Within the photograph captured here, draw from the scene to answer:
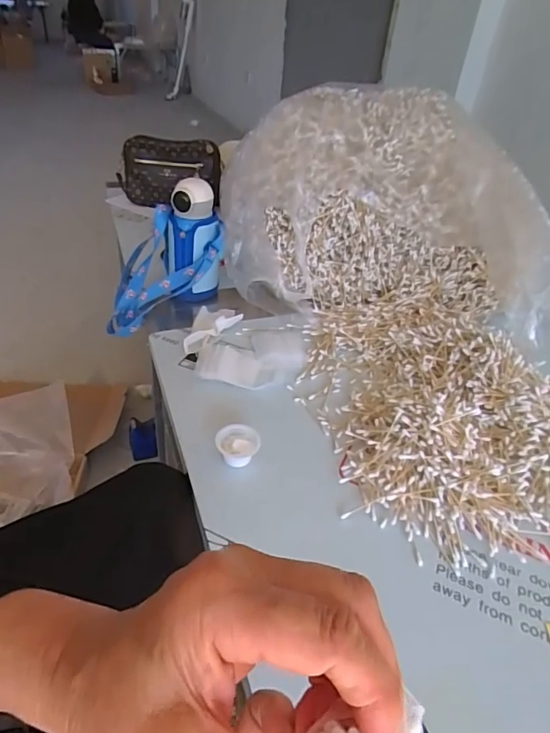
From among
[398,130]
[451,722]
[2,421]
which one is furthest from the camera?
[2,421]

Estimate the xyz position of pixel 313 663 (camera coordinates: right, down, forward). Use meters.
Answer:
(0.011, 0.090, 0.150)

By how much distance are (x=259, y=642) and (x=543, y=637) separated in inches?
17.17

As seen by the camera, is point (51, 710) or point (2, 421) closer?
point (51, 710)

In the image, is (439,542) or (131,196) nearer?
(439,542)

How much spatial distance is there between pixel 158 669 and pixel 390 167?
844 millimetres

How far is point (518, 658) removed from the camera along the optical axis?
1.488 feet

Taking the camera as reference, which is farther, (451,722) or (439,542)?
(439,542)

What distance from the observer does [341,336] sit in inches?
31.07

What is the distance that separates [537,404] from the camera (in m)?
0.67

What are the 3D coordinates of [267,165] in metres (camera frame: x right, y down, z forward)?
(-0.015, -0.363, 0.838)

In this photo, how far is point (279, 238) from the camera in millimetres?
831

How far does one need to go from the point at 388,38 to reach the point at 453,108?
4.786 ft

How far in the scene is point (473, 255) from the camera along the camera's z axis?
2.832ft

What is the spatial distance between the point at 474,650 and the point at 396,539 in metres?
0.11

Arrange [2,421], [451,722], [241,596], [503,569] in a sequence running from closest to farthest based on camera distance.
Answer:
[241,596] → [451,722] → [503,569] → [2,421]

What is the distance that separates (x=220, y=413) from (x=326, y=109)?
0.56 meters

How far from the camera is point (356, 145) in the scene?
0.79m

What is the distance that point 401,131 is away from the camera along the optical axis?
0.82 m

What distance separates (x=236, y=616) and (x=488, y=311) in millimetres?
816

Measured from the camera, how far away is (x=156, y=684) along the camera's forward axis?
0.15m

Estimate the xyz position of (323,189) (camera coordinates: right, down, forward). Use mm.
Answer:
(82, -307, 815)

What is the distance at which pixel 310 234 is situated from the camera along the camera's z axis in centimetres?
81.5
